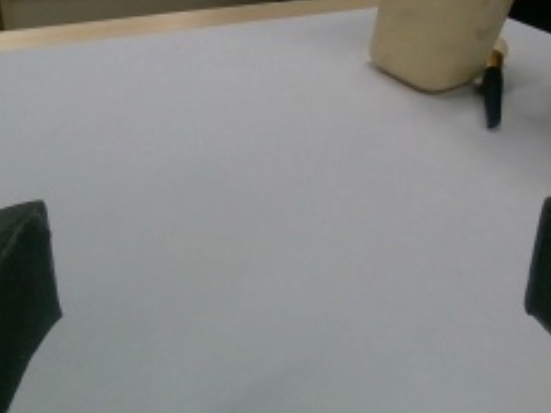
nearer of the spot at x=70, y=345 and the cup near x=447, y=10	The spot at x=70, y=345.
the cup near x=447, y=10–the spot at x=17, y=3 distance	1355 millimetres.
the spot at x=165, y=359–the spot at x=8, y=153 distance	163 millimetres.
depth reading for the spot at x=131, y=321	205 millimetres.
